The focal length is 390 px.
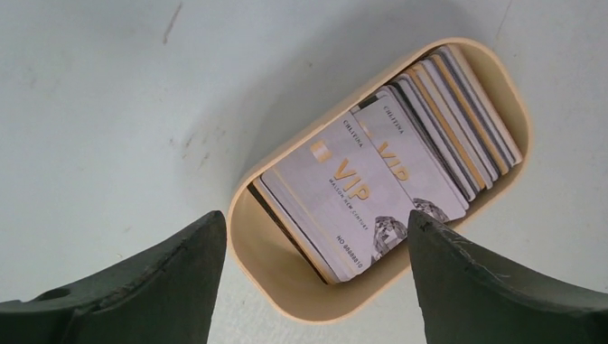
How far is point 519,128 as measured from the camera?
233mm

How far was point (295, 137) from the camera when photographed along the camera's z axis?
232mm

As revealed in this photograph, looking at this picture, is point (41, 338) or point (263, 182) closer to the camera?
point (41, 338)

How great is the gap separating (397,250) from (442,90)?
0.330ft

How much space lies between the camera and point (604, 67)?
28.4 cm

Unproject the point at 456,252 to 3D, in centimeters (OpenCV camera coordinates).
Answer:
(4.0, 2.1, 9.9)

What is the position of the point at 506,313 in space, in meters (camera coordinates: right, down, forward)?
(0.038, 0.026, 0.070)

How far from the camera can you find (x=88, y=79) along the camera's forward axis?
0.759 ft

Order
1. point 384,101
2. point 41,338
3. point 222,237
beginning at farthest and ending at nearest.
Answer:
point 384,101, point 222,237, point 41,338

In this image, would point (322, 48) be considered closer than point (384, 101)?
No

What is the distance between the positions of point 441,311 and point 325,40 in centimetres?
19.0

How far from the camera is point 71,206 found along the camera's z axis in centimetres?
23.8

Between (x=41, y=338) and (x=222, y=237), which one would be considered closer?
(x=41, y=338)

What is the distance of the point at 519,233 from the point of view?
0.950 ft

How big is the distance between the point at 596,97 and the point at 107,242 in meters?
0.363

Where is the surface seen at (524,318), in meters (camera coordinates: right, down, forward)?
(0.038, 0.025, 0.064)

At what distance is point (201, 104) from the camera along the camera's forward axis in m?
0.243

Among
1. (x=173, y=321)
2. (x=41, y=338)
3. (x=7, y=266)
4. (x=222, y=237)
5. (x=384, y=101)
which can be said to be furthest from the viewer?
(x=7, y=266)

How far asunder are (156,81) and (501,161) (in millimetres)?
214

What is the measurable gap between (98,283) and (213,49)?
18.5 centimetres

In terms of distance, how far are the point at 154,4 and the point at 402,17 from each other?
6.13 inches

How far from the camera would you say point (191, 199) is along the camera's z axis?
0.248 meters

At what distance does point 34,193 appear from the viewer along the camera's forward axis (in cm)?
23.4
